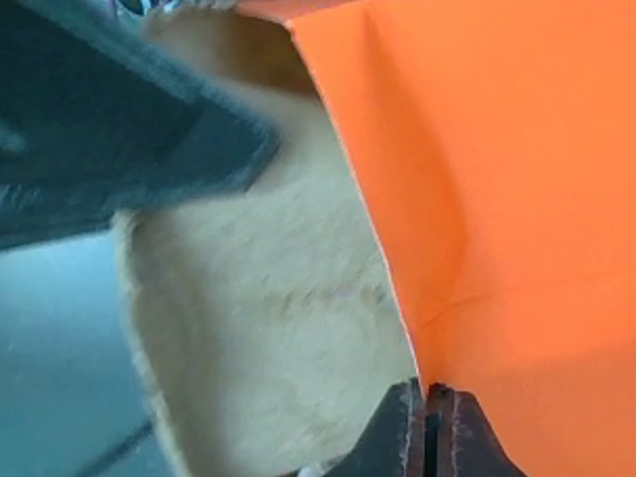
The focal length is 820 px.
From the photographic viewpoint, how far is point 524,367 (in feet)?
0.502

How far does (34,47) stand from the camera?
139 millimetres

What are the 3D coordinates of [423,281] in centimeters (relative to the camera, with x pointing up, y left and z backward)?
(-0.7, -1.9, -14.2)

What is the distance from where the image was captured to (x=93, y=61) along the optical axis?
0.460ft

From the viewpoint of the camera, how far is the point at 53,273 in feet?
2.140

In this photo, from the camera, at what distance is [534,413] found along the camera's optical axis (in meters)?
0.155

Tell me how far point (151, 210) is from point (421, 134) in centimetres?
4.8

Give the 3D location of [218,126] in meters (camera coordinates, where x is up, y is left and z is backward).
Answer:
(0.018, 0.016, -0.142)

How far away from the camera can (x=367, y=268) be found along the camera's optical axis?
0.490 feet

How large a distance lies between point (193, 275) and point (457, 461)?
66 mm

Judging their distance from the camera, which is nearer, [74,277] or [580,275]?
[580,275]

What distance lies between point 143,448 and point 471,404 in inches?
20.41

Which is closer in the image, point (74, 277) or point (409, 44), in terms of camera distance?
point (409, 44)

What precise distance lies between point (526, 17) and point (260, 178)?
0.058 meters

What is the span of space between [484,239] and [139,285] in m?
0.062

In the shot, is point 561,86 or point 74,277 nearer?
point 561,86

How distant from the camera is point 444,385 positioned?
0.456 feet

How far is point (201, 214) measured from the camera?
0.147 m

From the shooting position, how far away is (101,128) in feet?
0.450

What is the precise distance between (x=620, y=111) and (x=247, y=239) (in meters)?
0.075

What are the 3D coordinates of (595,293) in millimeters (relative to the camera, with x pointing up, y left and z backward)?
(-11, -54, -155)
